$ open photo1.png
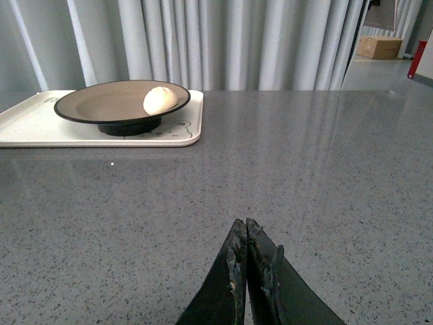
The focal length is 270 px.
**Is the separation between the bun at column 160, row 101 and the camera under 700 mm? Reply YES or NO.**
YES

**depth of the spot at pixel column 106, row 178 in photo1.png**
348 mm

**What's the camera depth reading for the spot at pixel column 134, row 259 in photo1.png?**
239 mm

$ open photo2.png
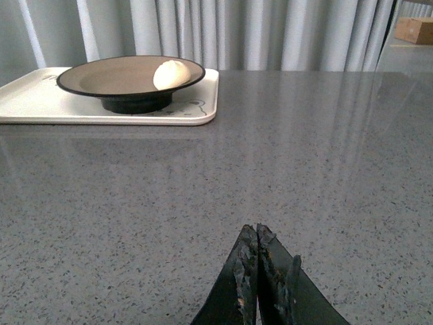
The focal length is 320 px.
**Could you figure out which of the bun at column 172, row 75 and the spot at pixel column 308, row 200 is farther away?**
the bun at column 172, row 75

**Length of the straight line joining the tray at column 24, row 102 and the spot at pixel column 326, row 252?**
523 mm

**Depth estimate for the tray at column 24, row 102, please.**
527 mm

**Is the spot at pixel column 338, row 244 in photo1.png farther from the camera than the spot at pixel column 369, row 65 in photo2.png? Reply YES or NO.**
NO

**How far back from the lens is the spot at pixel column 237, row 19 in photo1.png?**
613 mm

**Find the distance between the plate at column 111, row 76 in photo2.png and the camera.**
565 mm

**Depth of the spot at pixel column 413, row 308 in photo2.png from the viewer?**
201 mm

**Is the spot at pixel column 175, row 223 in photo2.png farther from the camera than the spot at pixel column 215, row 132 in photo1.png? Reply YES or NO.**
NO

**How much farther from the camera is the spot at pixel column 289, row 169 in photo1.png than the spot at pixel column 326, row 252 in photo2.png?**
132 mm

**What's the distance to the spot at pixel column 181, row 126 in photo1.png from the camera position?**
482 mm

